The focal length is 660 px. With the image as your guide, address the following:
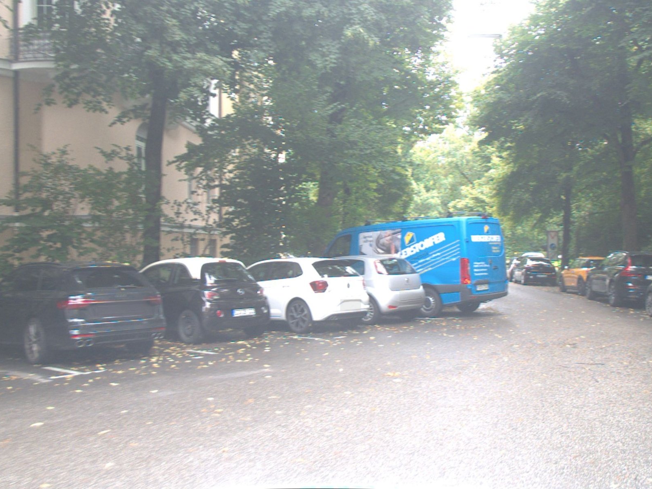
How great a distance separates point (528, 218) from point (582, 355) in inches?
1334

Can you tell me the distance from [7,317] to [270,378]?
475 centimetres

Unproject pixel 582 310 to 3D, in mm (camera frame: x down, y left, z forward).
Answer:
(1726, -7047, 18203)

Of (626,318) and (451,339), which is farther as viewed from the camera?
(626,318)

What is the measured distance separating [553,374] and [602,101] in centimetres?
2394

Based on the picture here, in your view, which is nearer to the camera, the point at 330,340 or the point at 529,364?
the point at 529,364

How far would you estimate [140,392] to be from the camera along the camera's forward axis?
7.11 m

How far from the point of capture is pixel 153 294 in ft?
31.8

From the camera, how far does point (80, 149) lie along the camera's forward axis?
62.8 ft

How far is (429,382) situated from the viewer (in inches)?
307

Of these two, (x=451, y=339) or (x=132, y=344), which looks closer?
(x=132, y=344)

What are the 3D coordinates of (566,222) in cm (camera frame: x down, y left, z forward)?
(-126, -1456, 4006)

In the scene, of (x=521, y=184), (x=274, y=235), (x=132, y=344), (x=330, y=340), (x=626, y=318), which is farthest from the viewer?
(x=521, y=184)

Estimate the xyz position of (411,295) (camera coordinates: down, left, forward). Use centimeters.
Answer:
(108, -189, 1462)

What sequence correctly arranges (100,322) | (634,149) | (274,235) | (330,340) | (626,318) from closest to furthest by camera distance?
1. (100,322)
2. (330,340)
3. (626,318)
4. (274,235)
5. (634,149)

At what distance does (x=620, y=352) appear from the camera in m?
10.4

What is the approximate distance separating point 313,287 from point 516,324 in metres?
4.93

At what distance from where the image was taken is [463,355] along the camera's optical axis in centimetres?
985

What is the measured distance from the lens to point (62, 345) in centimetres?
884

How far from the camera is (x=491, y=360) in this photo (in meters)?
9.47

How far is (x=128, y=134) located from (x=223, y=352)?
1272 centimetres

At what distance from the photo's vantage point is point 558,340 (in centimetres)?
1178

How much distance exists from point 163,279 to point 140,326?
71 centimetres
